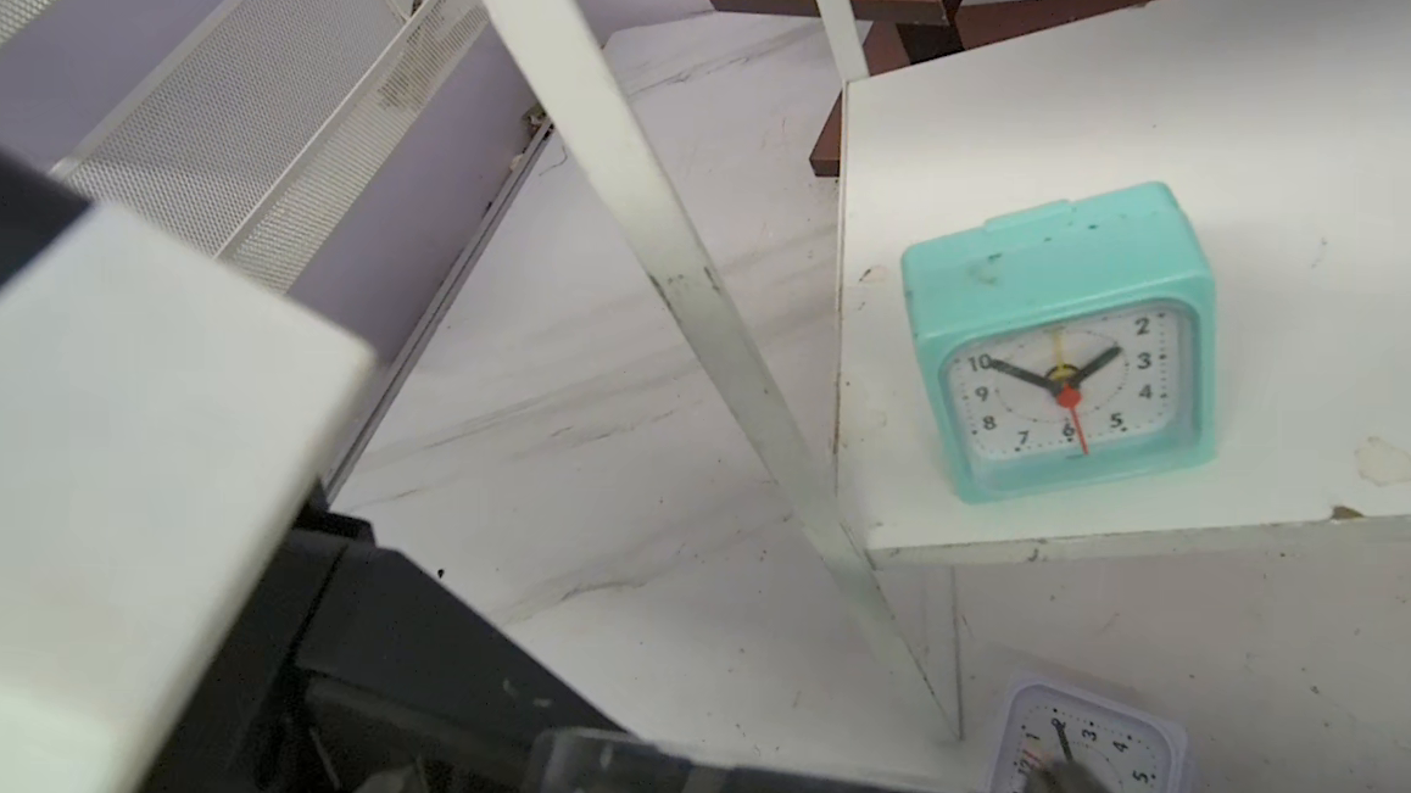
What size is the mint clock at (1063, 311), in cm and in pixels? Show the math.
Real span ≈ 6.7 cm
Endpoints: (1041, 205), (1098, 478)
Apparent span = √((1098 − 1041)² + (478 − 205)²) = 279 px
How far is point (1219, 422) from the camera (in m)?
0.204
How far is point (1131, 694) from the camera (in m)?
0.321
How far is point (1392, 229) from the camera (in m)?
0.215
